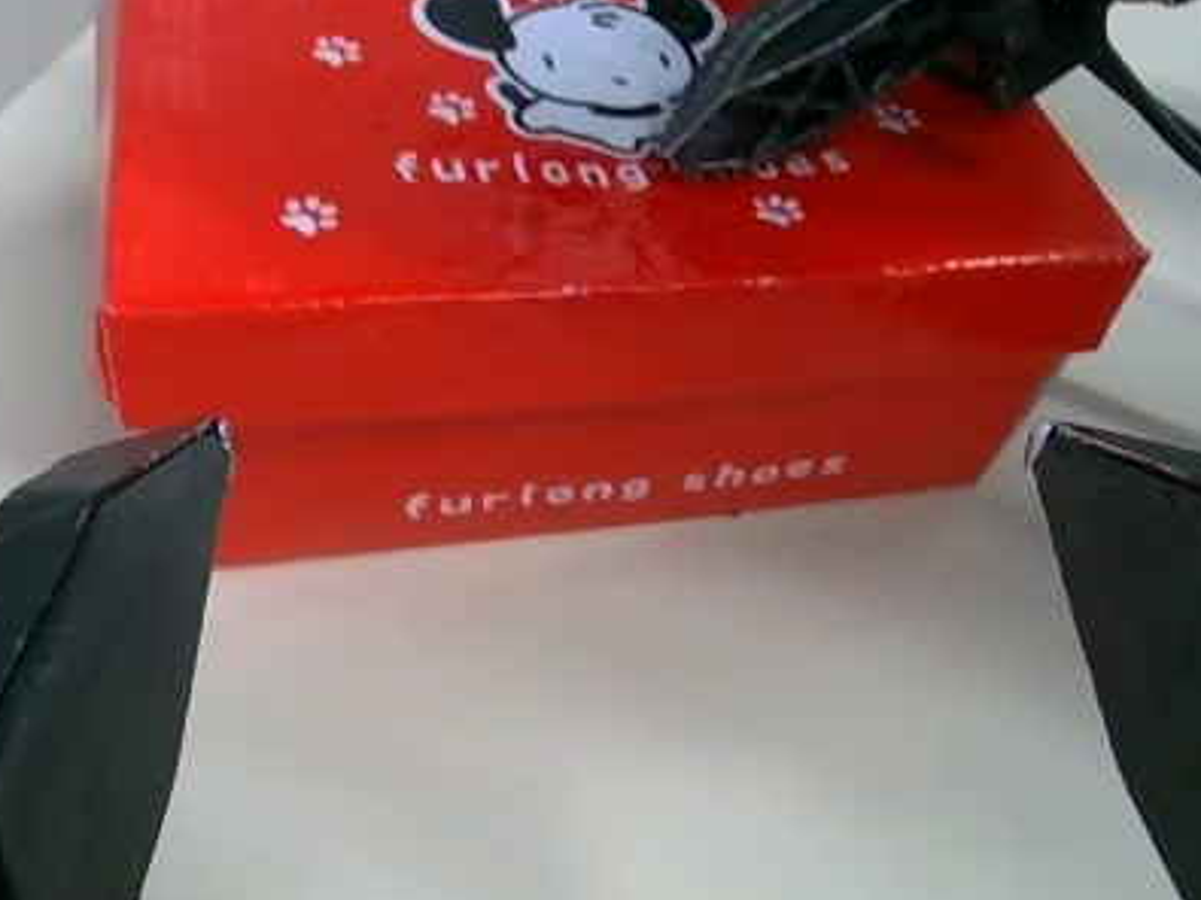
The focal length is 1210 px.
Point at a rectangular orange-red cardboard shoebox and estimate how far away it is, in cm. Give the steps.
Position in the image: (405, 247)
Opposite edges: (103, 227), (1116, 219)
Size in pixels = √((1116 − 103)² + (227 − 219)²) = 1013 px
Actual size ≈ 19.1 cm
Depth = focal length × actual size / size in pixels = 1210 × 19.1 / 1013 = 22.8 cm
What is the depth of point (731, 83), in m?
0.219
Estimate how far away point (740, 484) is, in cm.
26.9
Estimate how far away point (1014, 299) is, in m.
0.233
